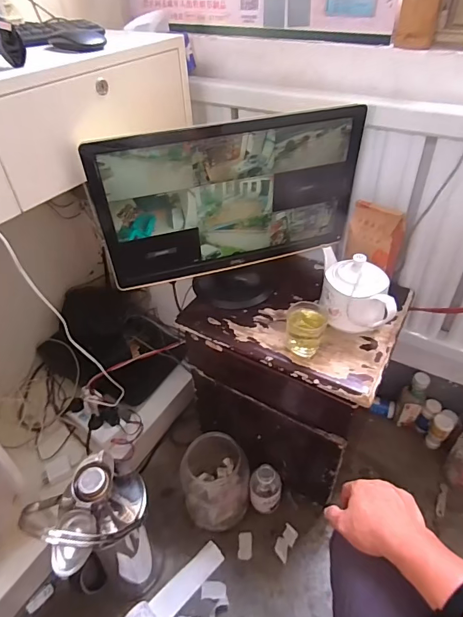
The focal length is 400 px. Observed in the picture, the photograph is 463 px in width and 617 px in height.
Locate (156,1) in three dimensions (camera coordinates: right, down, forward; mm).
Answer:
(-170, -693, 880)

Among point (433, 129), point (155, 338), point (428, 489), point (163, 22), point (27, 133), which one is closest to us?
point (27, 133)

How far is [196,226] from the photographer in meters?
0.75

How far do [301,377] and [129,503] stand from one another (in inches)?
14.91

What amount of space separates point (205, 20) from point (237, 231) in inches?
19.17

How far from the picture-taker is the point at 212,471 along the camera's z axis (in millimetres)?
1079

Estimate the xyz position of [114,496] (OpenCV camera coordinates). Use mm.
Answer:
(-204, 328, 730)

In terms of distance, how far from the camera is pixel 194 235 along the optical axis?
0.76 meters

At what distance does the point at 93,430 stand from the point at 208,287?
48.8 cm

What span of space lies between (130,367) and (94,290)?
248 millimetres

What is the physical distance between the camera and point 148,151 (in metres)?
0.63

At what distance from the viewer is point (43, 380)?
1229 mm

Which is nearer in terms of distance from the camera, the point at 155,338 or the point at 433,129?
the point at 433,129

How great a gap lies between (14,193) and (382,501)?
25.00 inches

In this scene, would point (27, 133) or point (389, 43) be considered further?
point (389, 43)

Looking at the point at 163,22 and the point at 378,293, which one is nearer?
the point at 378,293

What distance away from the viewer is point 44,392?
1.20m

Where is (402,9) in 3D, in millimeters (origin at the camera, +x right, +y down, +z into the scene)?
(292, -510, 657)

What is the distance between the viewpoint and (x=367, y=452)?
1123mm

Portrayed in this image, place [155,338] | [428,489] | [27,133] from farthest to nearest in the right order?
1. [155,338]
2. [428,489]
3. [27,133]

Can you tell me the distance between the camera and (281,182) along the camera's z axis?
742 mm

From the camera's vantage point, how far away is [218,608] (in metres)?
0.89

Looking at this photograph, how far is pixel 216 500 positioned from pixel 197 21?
3.561 ft
